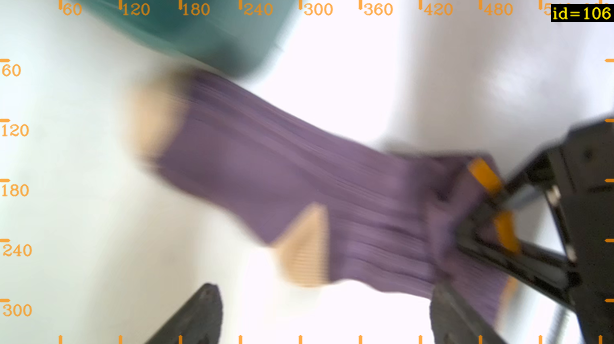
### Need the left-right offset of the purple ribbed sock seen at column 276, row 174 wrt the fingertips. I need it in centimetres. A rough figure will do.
3 to the left

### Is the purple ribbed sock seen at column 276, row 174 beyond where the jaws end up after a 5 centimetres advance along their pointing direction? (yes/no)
Yes.

